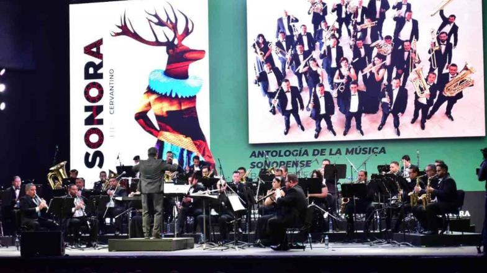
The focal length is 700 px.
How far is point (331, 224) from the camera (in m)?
16.477
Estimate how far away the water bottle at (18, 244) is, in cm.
1579.7
